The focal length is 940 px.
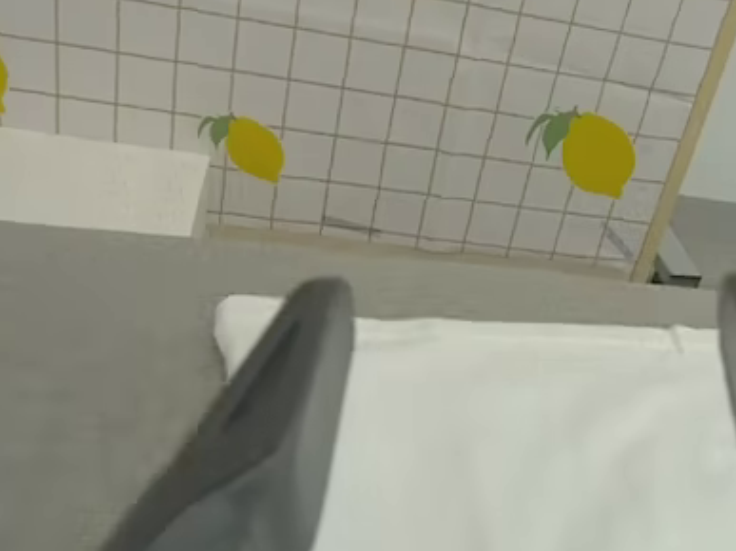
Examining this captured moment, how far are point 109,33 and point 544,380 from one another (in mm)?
613

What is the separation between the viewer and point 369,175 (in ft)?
2.974

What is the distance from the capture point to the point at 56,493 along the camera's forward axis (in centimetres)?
26.7

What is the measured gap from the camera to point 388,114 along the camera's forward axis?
86.9cm

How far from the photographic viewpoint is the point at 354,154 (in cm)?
89.2

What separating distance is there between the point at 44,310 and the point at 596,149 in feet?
2.183

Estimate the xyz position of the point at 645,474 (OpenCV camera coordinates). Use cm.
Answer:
(9.3, 6.6, 30.0)

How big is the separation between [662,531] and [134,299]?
20.1cm

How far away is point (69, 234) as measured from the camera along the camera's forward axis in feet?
1.257

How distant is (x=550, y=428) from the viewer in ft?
1.030

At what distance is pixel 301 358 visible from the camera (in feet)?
0.319

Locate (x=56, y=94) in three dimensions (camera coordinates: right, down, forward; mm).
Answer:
(-270, -162, 853)

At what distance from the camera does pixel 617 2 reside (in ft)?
2.663

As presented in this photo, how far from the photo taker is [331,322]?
0.335ft

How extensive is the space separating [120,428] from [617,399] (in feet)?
0.555

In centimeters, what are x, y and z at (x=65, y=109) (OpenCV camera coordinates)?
(-26.4, -15.0, 86.1)
